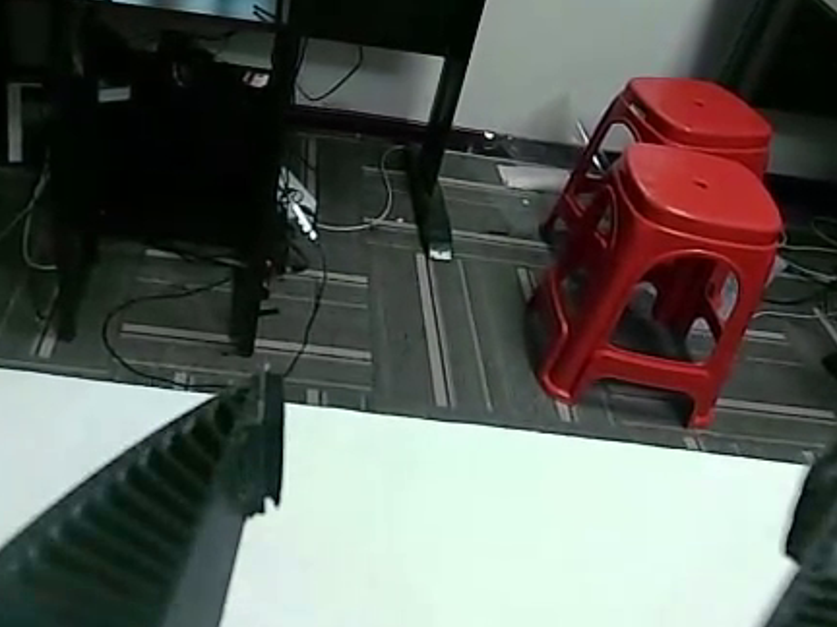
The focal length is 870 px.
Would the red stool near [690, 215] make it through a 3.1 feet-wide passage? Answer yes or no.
yes
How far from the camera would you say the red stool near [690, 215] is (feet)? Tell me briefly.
The distance between the lens and the red stool near [690, 215] is 5.0 feet.
